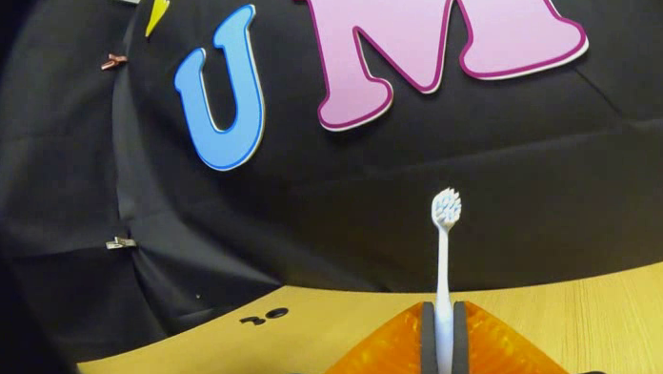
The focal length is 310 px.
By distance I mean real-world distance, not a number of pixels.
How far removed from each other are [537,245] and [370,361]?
1.104 feet

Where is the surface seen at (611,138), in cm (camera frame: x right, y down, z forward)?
(29.0, -5.6, 21.8)

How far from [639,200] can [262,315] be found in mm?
707

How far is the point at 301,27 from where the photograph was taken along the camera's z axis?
15.82 inches

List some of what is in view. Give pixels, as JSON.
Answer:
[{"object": "toothbrush", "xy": [445, 262]}]

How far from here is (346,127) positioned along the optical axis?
1.331 feet

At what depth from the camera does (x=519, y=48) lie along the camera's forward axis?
9.66 inches

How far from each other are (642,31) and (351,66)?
365mm

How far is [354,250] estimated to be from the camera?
519 mm

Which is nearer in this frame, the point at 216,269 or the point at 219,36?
the point at 219,36

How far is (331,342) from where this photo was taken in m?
0.417

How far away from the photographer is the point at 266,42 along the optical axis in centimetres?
45.0

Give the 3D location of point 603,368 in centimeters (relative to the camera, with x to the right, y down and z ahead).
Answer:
(21.4, 20.2, 14.4)

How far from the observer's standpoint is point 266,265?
0.715m

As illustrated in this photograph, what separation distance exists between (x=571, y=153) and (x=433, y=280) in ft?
1.026

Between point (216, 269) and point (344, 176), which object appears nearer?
point (344, 176)

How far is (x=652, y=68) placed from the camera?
0.159 meters
